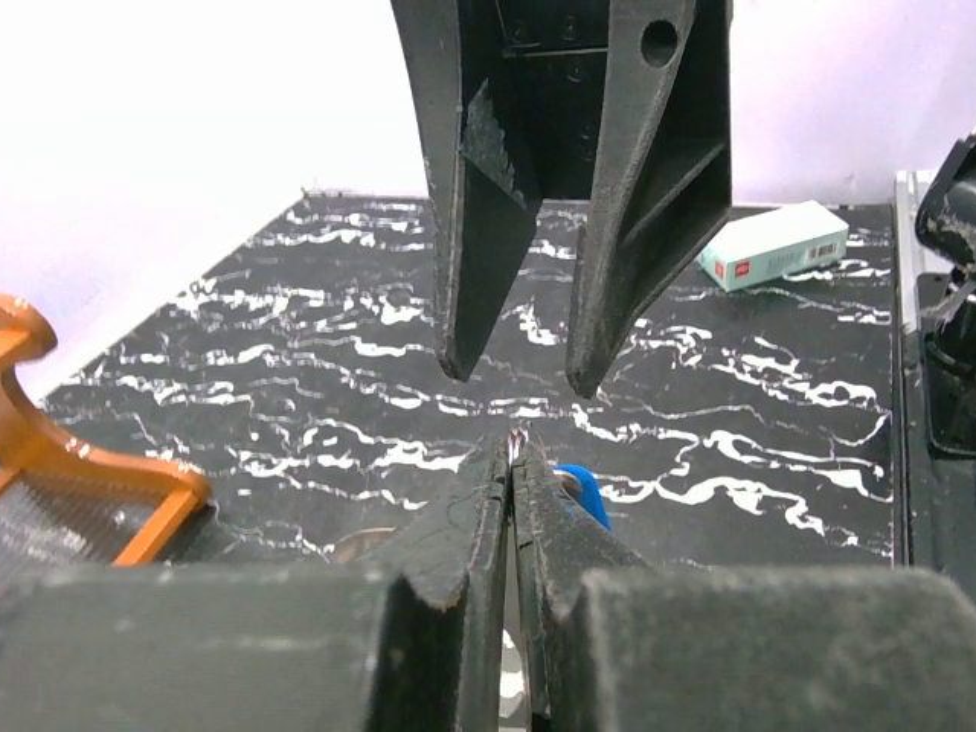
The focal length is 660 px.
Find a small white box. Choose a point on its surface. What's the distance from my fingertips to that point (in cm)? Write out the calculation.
Where the fingertips would meet: pixel (509, 451), depth ≈ 14.9 cm
Small white box: pixel (781, 243), depth ≈ 55.3 cm
Forward = object depth - fingertip depth = 55.3 - 14.9 = 40.4 cm
Right of the fingertips ≈ 22.2 cm
Down from the fingertips ≈ -12.6 cm
Distance = √(forward² + right² + down²) = √(40.4² + 22.2² + (-12.6)²) = 47.8 cm
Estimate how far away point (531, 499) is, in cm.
10.3
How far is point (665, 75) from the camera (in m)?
0.141
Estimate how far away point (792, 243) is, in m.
0.551
